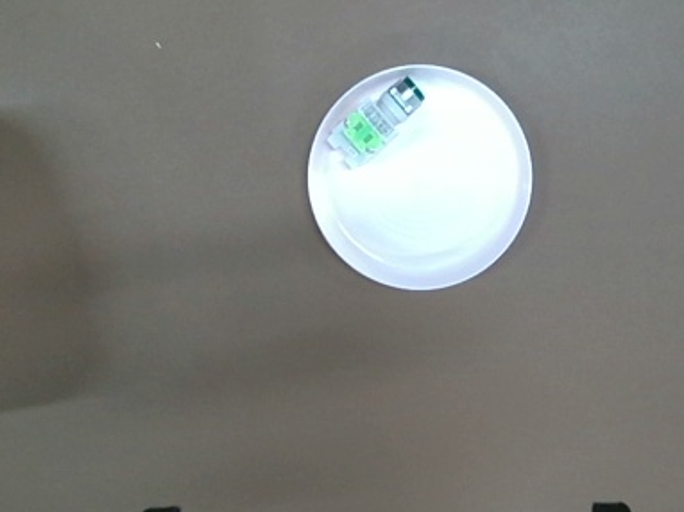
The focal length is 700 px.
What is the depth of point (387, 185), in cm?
58.6
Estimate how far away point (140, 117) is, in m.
0.57
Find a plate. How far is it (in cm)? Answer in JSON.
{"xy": [423, 217], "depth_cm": 59.1}
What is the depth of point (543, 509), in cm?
64.9
